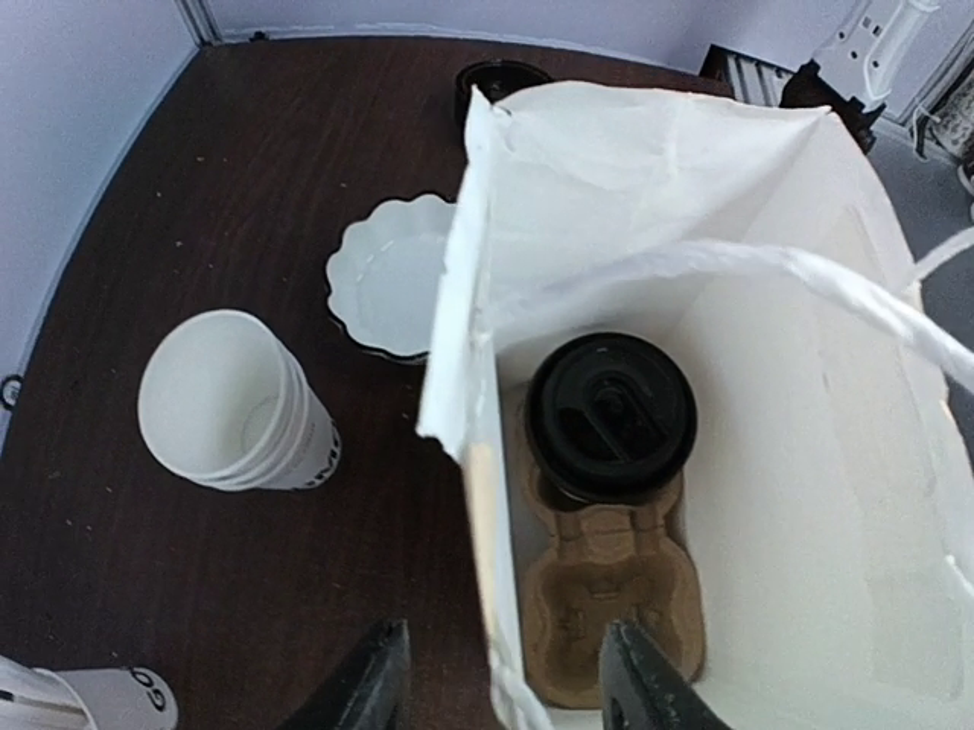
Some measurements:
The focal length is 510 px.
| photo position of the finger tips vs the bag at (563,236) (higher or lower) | lower |
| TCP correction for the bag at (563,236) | 2 centimeters right and 6 centimeters up |
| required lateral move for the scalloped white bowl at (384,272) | left |
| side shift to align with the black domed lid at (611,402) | 5 centimeters right |
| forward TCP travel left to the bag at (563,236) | 13 centimeters |
